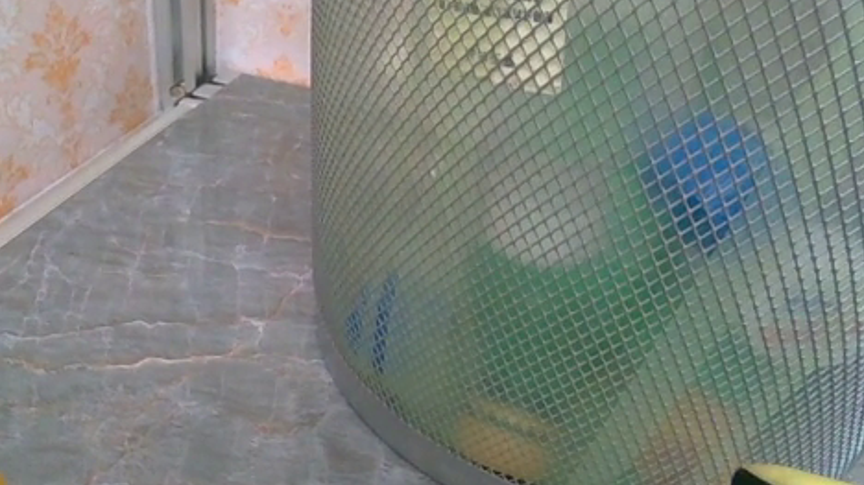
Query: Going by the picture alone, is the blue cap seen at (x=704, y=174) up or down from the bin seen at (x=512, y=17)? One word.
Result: Down
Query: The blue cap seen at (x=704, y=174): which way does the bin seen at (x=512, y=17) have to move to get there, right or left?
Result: Right
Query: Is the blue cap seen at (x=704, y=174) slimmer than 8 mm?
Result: No
